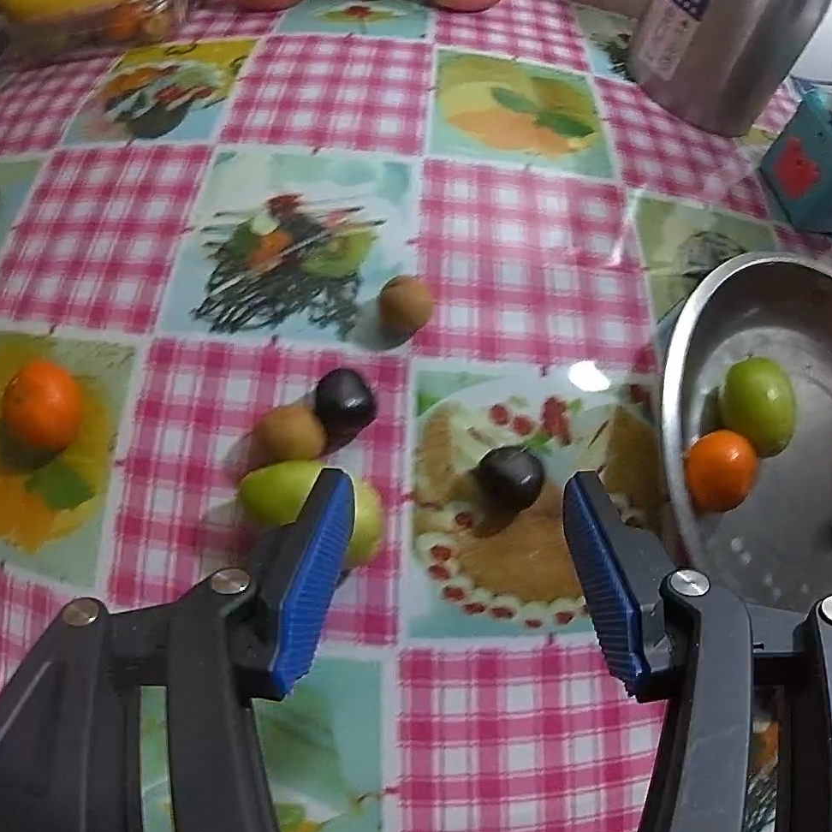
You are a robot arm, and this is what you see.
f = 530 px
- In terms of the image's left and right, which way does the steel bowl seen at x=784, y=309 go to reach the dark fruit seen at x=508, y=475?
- Left.
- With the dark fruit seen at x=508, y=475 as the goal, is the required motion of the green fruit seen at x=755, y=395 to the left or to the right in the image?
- Left.
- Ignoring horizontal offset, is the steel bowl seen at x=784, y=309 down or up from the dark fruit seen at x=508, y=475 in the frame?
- Up.
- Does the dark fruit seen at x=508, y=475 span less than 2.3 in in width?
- Yes.
